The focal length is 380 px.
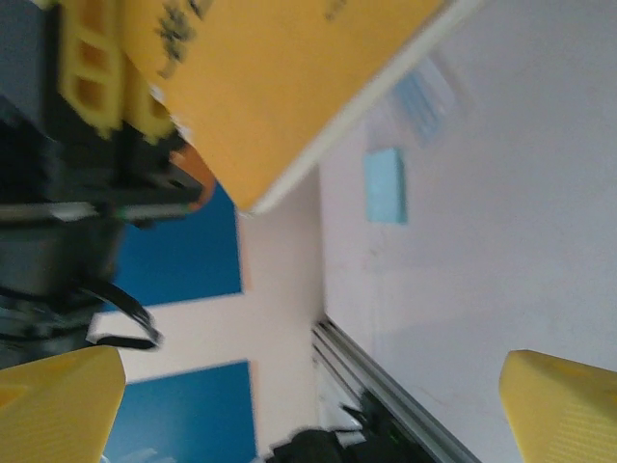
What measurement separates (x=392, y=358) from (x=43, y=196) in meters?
0.394

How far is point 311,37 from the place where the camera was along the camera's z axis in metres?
0.089

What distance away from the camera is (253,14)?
0.314 feet

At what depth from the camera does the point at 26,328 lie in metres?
0.154

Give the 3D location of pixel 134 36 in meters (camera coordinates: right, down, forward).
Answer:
(-0.054, -0.061, 0.118)

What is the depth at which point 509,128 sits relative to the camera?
252 mm

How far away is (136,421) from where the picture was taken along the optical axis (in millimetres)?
629

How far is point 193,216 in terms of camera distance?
61.8 centimetres

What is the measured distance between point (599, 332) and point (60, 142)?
0.884ft

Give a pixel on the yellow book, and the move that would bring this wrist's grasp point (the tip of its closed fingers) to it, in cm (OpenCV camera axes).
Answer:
[280, 87], offset (-0.8, -7.0, 0.1)

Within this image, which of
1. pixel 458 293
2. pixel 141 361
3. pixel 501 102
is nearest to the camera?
pixel 501 102

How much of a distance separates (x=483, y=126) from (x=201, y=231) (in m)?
0.471

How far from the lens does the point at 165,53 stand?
113 mm

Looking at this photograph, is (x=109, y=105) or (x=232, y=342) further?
(x=232, y=342)

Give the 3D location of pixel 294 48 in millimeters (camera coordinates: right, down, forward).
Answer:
(-3, -44, 91)

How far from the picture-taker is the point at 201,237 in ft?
2.062

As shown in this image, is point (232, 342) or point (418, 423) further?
point (232, 342)

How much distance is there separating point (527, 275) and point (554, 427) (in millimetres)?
200
